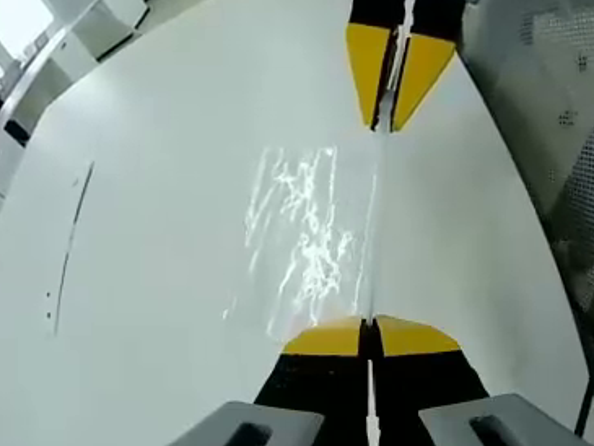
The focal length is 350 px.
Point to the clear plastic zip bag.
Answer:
[321,214]

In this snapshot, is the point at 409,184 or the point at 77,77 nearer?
the point at 409,184

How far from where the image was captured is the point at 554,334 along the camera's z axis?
17.0 centimetres

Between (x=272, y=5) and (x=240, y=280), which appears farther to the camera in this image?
(x=272, y=5)

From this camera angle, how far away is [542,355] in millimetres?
169

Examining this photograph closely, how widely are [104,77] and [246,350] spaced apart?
0.806 meters

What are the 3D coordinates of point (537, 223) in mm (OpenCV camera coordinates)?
(168, 8, 202)

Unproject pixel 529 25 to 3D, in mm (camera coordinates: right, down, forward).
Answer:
(185, -155, 197)

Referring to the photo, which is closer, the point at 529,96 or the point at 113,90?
the point at 529,96

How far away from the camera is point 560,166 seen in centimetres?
20.2

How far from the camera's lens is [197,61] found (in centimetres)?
52.6

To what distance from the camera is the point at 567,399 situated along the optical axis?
14.9 centimetres

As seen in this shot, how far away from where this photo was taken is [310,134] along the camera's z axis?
0.335m

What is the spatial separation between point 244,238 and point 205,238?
4.8 centimetres

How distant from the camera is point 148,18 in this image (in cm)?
334.5

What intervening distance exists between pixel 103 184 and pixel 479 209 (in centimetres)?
51.2

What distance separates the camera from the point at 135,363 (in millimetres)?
312

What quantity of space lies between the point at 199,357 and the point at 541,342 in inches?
10.48
